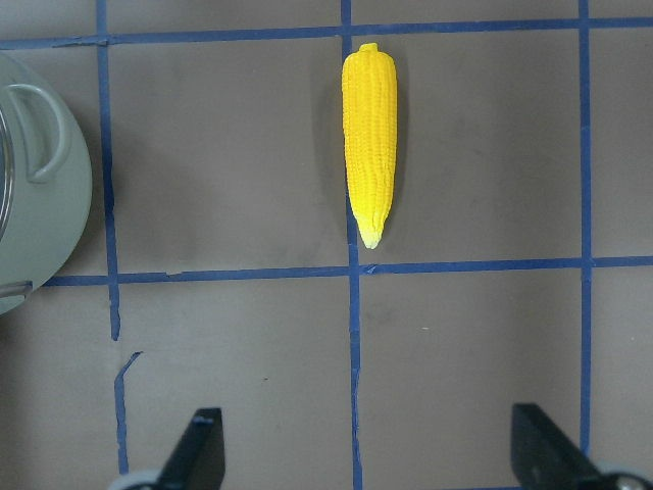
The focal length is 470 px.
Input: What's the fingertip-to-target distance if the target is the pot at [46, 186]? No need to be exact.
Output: 0.34 m from the fingertips.
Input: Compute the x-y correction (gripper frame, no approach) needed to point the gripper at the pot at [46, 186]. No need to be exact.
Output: It's 0.24 m to the left and 0.08 m up in the gripper's frame.
